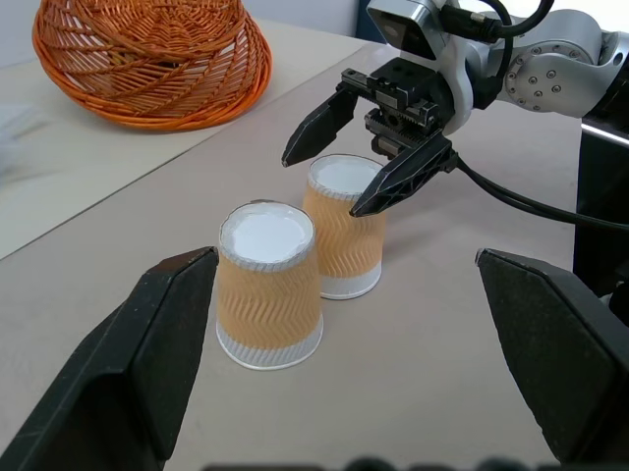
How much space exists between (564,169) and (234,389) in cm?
41.1

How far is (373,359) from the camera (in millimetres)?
240

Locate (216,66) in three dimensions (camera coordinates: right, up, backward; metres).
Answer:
(-0.115, 0.195, -0.441)

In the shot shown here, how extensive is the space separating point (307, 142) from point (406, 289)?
0.130 meters

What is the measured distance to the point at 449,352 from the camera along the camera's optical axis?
0.246m

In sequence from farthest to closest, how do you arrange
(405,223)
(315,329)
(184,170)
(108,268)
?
(184,170)
(405,223)
(108,268)
(315,329)

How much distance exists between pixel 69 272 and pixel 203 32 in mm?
314

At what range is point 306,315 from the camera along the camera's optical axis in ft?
0.747

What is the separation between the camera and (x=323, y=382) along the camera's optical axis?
0.745 ft

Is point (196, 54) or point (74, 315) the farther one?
point (196, 54)

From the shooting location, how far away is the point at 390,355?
242 millimetres

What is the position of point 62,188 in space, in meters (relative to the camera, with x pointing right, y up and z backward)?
(-0.236, 0.044, -0.354)

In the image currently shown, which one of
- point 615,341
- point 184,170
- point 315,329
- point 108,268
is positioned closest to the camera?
point 615,341

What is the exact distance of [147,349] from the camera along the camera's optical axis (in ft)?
0.203

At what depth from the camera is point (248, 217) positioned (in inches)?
8.47

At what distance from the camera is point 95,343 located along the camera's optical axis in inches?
2.43

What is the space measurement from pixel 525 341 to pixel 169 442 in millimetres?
74

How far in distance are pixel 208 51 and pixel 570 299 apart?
1.487 ft

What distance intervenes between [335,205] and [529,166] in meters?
0.291

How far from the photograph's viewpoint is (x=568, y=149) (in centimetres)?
45.6

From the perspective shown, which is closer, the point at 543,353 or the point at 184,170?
the point at 543,353

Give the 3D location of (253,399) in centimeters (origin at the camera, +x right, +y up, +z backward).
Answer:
(-3.6, -9.3, -21.7)

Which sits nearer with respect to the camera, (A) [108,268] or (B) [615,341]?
(B) [615,341]
